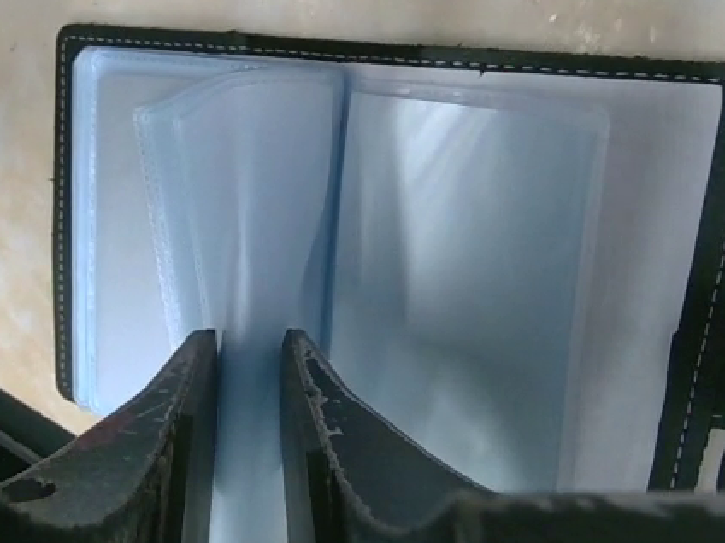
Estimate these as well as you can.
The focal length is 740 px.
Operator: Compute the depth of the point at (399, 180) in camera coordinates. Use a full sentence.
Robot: From the lens, the point at (399, 180) is about 14.7 centimeters away.
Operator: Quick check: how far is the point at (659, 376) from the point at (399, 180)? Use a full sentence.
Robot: The direct distance between the point at (659, 376) and the point at (399, 180) works out to 5.9 centimeters.
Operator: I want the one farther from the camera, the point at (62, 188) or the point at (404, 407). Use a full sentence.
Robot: Looking at the point at (62, 188) and the point at (404, 407), the one further back is the point at (62, 188).
